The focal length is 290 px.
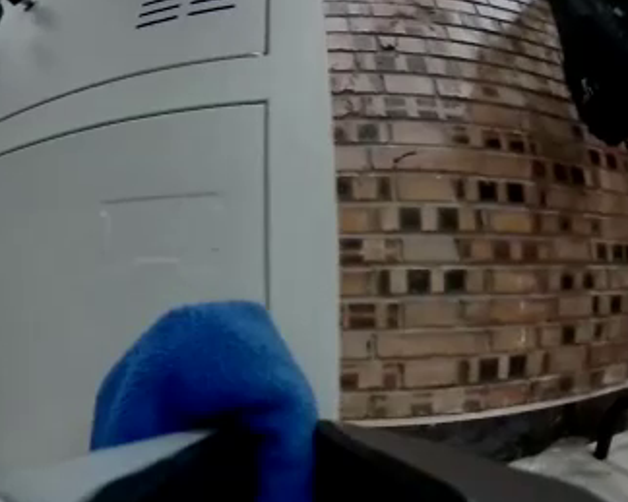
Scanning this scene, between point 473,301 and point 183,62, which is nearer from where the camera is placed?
point 183,62

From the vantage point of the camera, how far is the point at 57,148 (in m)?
0.132

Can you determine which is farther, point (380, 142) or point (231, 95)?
point (380, 142)

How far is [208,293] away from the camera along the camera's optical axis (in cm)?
12.2

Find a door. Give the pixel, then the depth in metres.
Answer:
[126, 249], 0.124 metres

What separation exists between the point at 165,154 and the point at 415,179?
532 millimetres

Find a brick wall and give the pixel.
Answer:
(493,169)

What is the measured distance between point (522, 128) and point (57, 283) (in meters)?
0.845

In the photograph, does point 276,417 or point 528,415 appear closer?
point 276,417

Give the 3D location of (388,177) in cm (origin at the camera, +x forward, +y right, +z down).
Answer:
(57.5, 14.9, -14.7)

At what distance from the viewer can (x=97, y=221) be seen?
12.6 cm

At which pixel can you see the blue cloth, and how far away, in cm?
[212,363], 8.1 cm

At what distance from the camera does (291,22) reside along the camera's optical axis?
14.0 centimetres

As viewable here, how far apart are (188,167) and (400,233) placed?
0.486 metres

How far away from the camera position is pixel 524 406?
1.687ft

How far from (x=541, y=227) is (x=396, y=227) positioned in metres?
0.341

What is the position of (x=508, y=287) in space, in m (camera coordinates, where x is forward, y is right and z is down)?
(0.548, 0.401, 0.069)

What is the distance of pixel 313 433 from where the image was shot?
0.296 feet

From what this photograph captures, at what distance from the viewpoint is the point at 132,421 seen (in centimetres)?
7.2

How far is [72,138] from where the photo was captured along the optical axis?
0.435 feet
